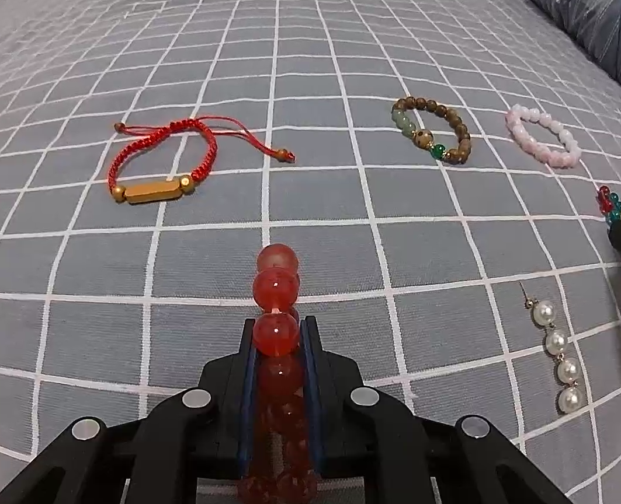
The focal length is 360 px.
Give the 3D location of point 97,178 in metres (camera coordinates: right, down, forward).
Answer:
(-0.118, -0.041, 0.172)

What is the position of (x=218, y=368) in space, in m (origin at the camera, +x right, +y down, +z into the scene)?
(-0.023, 0.030, 0.086)

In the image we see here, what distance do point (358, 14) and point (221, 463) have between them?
17.77 inches

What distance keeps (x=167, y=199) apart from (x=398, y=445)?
151 mm

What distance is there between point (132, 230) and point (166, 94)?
128mm

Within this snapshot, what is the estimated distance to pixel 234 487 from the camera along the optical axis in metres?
0.103

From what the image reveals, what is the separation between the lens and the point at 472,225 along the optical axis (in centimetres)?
17.4

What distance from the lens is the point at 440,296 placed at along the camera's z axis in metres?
0.150

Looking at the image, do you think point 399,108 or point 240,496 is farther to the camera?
point 399,108

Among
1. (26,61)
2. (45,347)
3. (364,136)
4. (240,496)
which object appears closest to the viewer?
(240,496)

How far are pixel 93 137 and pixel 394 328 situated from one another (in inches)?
8.26

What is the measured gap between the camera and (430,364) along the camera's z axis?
0.133 meters

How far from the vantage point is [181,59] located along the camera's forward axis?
0.860 ft

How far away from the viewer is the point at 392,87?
0.248 meters

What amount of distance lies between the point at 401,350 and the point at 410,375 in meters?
0.011

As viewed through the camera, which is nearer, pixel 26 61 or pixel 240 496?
pixel 240 496

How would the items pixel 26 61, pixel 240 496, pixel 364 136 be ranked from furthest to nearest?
pixel 26 61, pixel 364 136, pixel 240 496

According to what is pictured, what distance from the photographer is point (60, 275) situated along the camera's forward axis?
0.136m

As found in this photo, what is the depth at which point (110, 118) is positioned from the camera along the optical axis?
0.681 feet

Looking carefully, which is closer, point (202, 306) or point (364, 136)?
point (202, 306)

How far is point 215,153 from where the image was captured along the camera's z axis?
18.5cm

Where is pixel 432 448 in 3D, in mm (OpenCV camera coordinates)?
(27, 42, 65)

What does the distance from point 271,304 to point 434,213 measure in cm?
10.9
